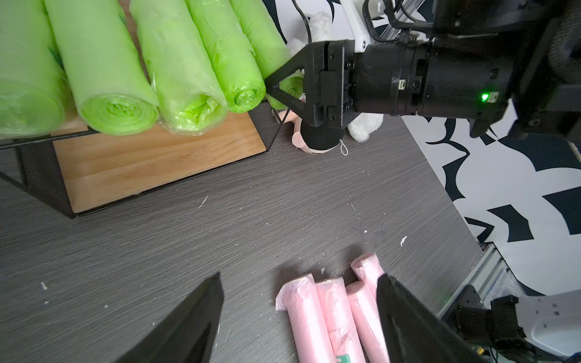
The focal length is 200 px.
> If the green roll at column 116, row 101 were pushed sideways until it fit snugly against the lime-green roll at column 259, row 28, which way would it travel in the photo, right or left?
right
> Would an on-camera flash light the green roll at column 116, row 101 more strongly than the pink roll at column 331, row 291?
yes
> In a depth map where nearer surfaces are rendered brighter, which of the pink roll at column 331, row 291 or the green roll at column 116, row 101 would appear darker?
the pink roll
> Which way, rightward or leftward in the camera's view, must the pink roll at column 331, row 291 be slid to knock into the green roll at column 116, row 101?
leftward
